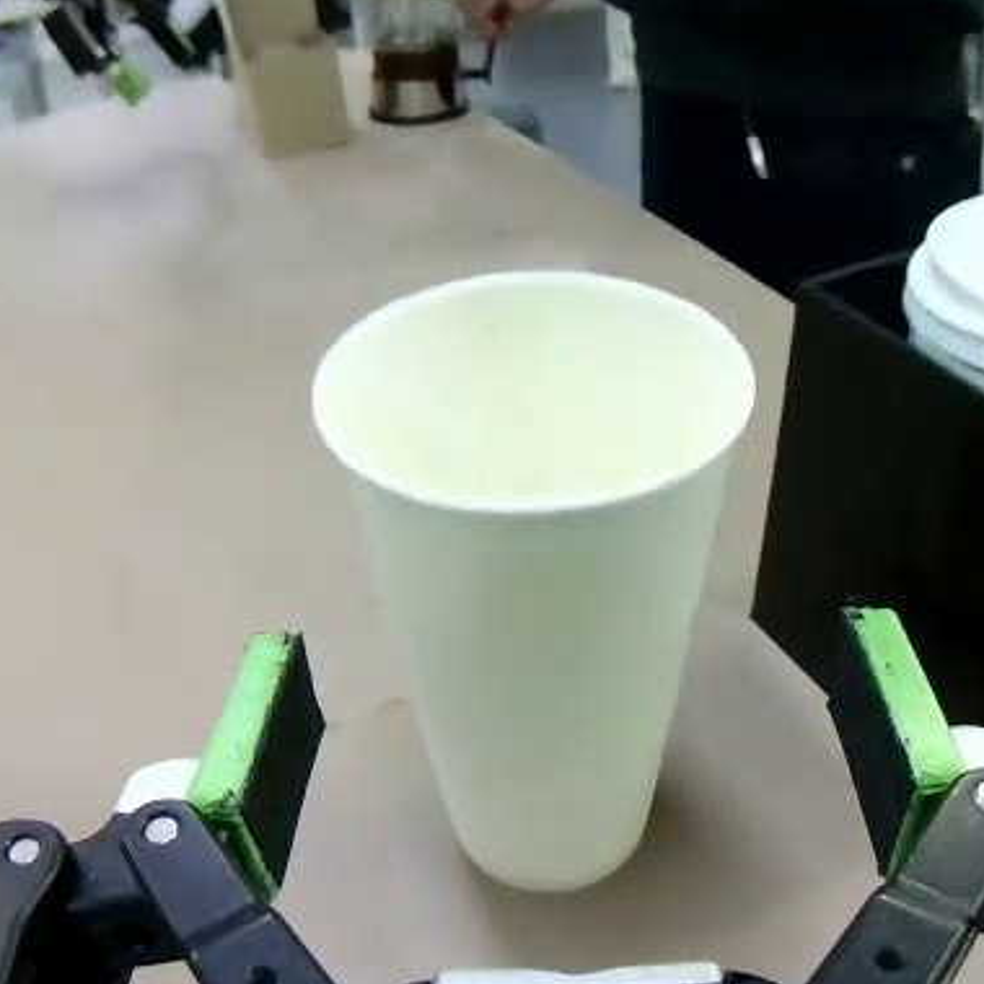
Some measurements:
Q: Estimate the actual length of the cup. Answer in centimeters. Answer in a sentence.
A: That's around 13.0 centimeters.
